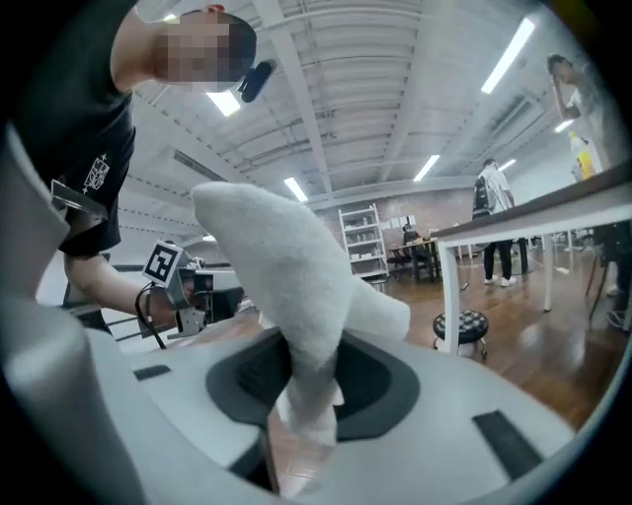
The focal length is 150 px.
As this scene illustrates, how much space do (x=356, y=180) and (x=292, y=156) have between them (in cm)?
215.1

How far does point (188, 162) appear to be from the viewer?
6.140 ft

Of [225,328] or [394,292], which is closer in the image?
[225,328]

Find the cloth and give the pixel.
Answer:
[285,287]

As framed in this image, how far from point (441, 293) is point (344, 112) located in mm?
3014

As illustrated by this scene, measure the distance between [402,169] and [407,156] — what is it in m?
0.458

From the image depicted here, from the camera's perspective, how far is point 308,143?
2434 mm

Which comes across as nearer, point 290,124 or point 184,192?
point 290,124

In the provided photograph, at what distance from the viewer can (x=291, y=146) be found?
96.32 inches

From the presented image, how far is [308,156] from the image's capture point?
281.3 cm

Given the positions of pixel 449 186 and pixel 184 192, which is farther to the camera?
pixel 449 186

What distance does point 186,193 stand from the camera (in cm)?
288.4

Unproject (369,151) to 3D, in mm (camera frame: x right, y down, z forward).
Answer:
(1191, -2214, 2846)

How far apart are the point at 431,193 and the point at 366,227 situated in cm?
261.2

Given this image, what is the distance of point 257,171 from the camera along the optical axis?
294.6 cm

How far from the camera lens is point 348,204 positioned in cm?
436.8

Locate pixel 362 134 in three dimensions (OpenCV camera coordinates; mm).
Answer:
(885, -2205, 2334)

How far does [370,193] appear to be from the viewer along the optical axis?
4.147 meters
